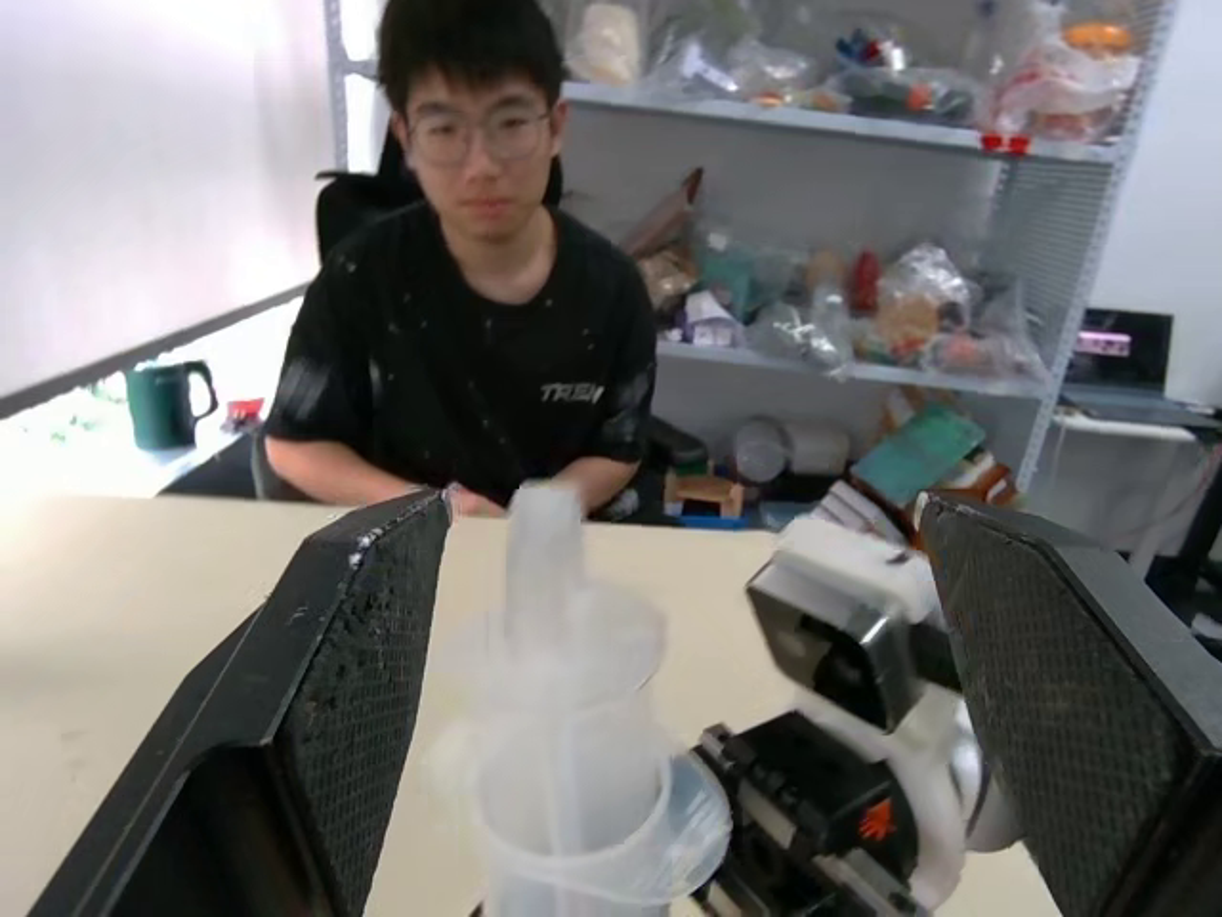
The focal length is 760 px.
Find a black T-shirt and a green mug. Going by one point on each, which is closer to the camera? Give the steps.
Black T-shirt: pixel (447, 386), depth: about 90.2 cm
Green mug: pixel (159, 390), depth: about 138.0 cm
Compare the depths: 90.2 < 138.0
Closer to the camera: black T-shirt
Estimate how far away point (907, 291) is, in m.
1.582
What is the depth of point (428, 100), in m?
0.729
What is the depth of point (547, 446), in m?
0.948
